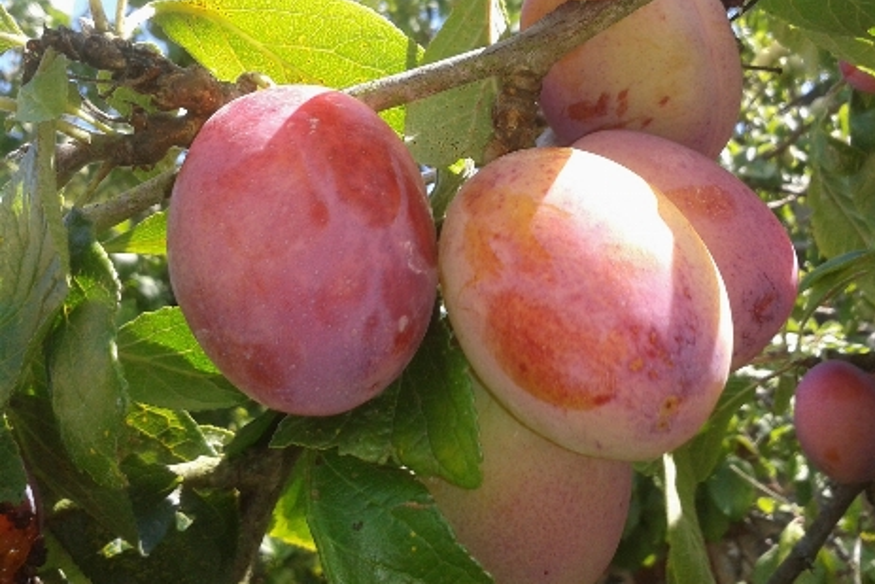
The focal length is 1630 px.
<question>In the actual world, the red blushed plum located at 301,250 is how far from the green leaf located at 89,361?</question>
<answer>Approximately 4.0 cm</answer>
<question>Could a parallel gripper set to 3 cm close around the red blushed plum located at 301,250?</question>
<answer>No</answer>
